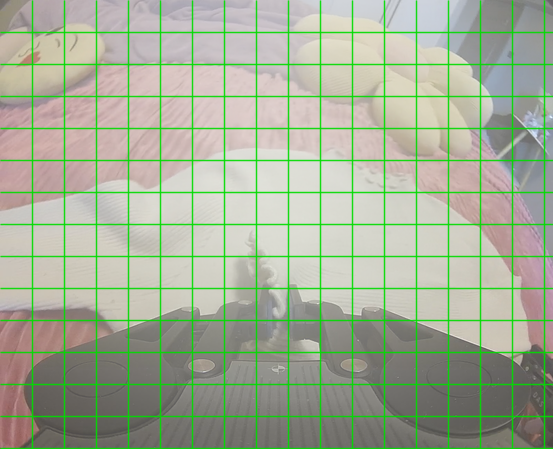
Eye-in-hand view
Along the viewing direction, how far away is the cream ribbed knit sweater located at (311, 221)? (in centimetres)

22.0 cm

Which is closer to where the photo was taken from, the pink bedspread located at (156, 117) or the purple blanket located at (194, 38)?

The pink bedspread

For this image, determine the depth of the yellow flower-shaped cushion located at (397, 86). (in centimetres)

40.8 cm

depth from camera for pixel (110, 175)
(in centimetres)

20.3 cm

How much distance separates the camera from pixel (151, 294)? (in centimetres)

15.1 cm

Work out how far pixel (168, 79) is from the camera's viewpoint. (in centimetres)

34.4 cm

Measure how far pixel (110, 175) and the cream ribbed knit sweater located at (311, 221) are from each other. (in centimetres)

19.1 cm

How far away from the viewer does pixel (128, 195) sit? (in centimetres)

17.8 cm

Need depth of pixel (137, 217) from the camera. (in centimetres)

17.7 cm

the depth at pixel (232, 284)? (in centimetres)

16.7 cm

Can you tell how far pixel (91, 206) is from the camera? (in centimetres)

16.9 cm

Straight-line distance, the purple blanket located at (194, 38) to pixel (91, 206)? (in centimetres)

43.6 cm

